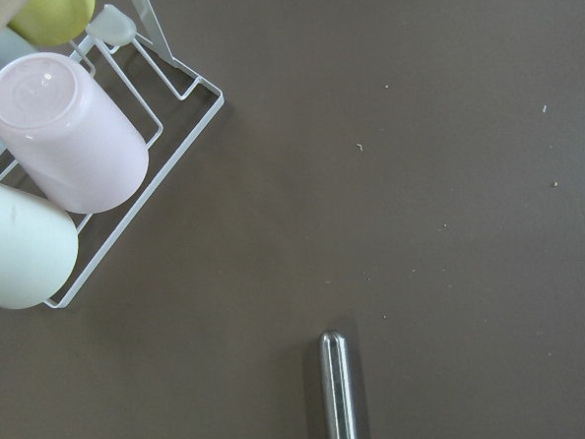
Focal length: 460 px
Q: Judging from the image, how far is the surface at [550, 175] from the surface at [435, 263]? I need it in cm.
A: about 13.4cm
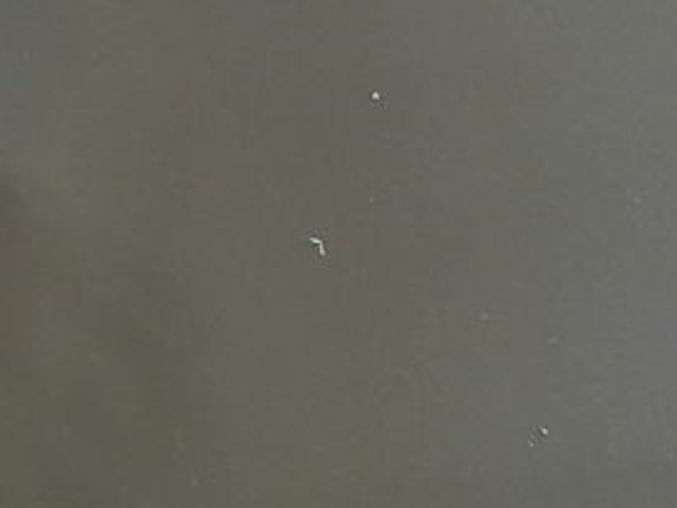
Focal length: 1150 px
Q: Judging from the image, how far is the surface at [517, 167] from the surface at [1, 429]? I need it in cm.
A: about 20.7cm
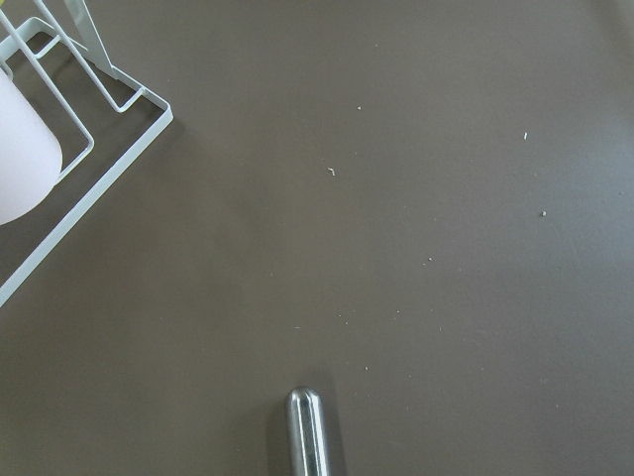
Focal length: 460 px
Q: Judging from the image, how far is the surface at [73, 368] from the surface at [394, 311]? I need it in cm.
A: about 21.8cm
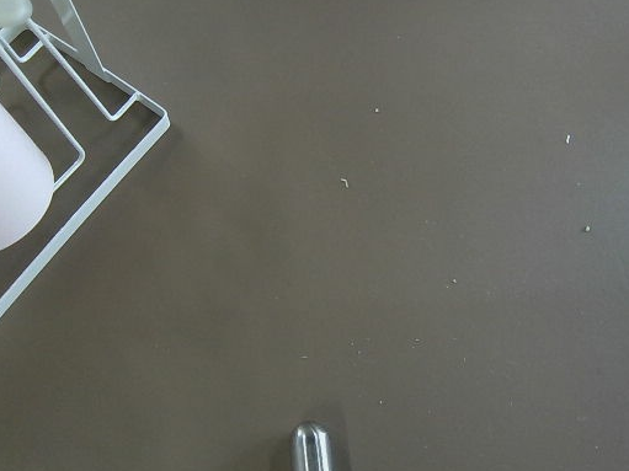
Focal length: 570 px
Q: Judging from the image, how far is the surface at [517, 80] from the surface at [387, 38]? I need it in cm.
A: about 10.7cm
